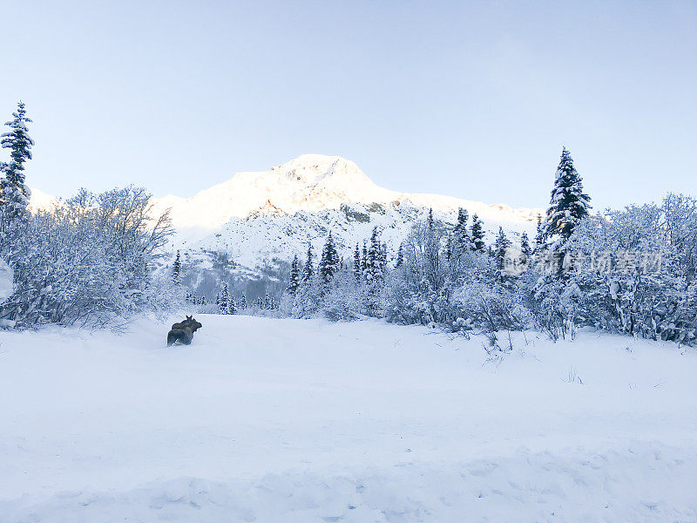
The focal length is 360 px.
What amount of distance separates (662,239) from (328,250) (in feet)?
115

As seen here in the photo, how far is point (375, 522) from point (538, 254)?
25.0 m

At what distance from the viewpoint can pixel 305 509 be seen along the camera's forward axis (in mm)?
3404

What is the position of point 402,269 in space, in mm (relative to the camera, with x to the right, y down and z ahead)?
(4204, 649, 28219)

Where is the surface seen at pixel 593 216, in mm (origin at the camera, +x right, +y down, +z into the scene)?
(11251, -2058, 16500)

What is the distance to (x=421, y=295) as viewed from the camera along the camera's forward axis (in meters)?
24.8

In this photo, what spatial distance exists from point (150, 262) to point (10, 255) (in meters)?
8.92

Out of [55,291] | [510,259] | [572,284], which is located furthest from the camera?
[510,259]

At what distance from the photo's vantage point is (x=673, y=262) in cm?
1432

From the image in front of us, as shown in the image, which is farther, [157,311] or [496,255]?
[496,255]

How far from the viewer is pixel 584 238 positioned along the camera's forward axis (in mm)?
15664

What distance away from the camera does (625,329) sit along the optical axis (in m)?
13.8

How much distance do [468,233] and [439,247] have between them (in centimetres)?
1138

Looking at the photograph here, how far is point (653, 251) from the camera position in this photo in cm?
1376

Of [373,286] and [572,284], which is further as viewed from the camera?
[373,286]

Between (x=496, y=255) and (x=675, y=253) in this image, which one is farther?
(x=496, y=255)

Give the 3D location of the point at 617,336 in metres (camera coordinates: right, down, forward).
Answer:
(10.35, 2.87, 13.84)

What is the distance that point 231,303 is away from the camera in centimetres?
6725

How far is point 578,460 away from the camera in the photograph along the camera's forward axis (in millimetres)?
4508

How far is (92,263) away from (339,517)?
14.5 metres

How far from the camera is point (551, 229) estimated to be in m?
23.5

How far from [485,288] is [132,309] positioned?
17731 millimetres

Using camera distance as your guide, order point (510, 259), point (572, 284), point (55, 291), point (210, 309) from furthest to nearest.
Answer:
1. point (210, 309)
2. point (510, 259)
3. point (572, 284)
4. point (55, 291)
